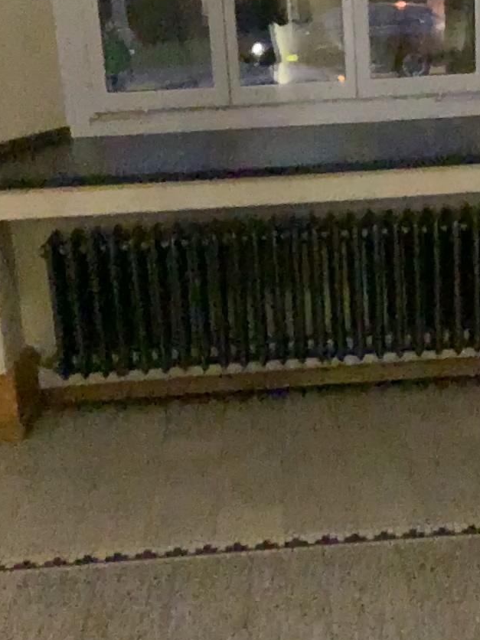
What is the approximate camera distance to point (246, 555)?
3320 millimetres

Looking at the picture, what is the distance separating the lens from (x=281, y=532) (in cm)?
343

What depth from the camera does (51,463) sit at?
4.08 metres

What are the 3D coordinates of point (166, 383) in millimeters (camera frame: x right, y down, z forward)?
(-265, 230, 4477)

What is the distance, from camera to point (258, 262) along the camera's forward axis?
14.1 ft

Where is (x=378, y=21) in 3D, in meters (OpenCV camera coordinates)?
(0.56, -1.21, 4.92)

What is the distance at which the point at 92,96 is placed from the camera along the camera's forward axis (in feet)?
16.4

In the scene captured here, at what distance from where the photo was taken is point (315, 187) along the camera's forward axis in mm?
4175

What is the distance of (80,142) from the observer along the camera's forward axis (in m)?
4.98

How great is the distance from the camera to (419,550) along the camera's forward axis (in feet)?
10.7

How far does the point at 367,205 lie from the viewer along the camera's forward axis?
13.8ft
